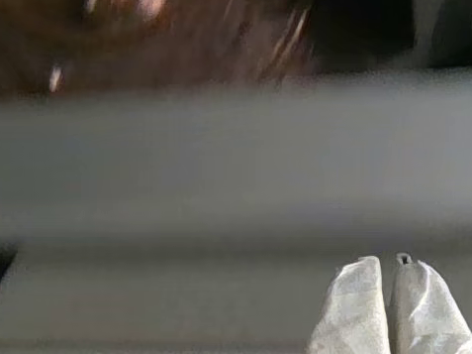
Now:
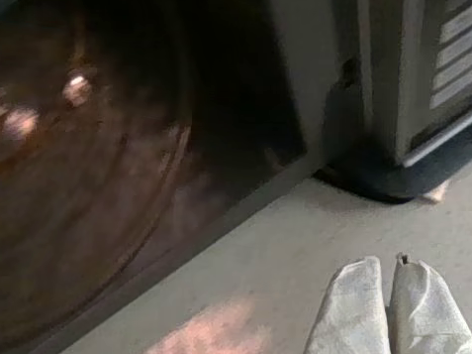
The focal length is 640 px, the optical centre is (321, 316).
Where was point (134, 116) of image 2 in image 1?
[257, 0]
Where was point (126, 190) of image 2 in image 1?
[241, 67]
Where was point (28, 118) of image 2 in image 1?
out of view
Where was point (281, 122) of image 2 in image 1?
[395, 17]
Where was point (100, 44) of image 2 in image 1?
out of view
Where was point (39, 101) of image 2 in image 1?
out of view
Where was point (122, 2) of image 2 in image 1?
out of view
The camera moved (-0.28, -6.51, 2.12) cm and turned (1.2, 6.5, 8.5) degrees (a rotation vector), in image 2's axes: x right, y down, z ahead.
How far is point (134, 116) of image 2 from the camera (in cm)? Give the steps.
In image 1: (257, 0)
Lens distortion: small
With the camera's turn undone = (257, 0) rotated by (-1.2, -6.5, -8.5) degrees = (138, 28)
Disparity in y = 28 − 116 = -88 px
Pixels from centre = 28 − 316 = -288 px
Depth = (focal length × move down − pixels from centre × move ahead) / disparity = (640 × (-6.51) − (-288) × 2.12) / (-88) = (-4166.4 − (-610.56)) / (-88) = -3555.84 / (-88) = 40.4 cm
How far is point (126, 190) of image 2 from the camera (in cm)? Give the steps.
In image 1: (241, 67)
Lens distortion: small
With the camera's turn undone = (241, 67) rotated by (-1.2, -6.5, -8.5) degrees = (131, 97)
Disparity in y = 97 − 190 = -93 px
Pixels from centre = 97 − 316 = -219 px
Depth = (focal length × move down − pixels from centre × move ahead) / disparity = (640 × (-6.51) − (-219) × 2.12) / (-93) = (-4166.4 − (-464.28)) / (-93) = -3702.12 / (-93) = 39.8 cm
